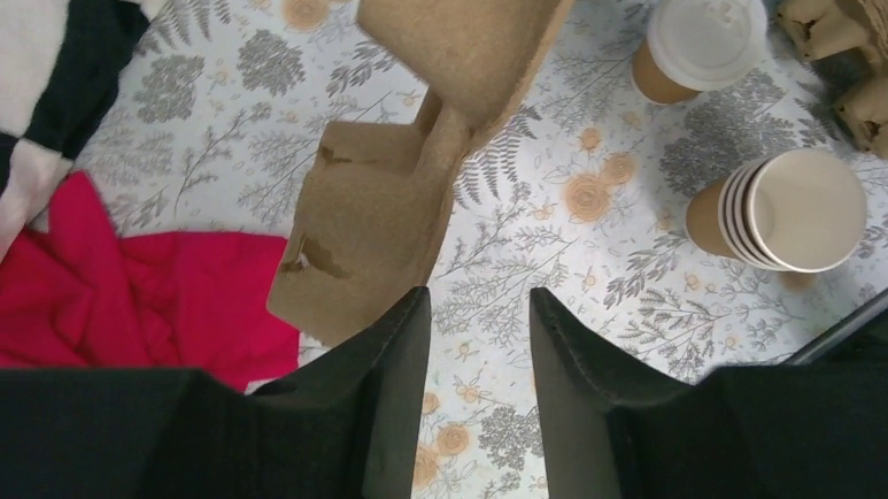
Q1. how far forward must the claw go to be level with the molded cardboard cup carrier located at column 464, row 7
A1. approx. 4.0 centimetres

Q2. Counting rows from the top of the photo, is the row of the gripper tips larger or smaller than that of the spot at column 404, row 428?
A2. smaller

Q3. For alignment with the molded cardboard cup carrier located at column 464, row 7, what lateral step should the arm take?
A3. left: 0.4 centimetres

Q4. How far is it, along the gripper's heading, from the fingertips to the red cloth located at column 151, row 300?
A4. approx. 13.7 centimetres

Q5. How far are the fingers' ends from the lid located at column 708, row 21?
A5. approx. 33.4 centimetres

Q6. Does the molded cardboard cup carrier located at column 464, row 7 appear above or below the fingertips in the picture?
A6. above

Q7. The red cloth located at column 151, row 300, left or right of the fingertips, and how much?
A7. left: 28.4 centimetres

